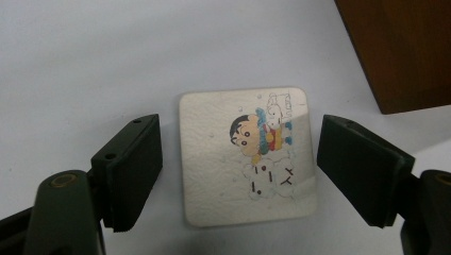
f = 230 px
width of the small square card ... 6 centimeters.
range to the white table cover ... 10 centimeters.
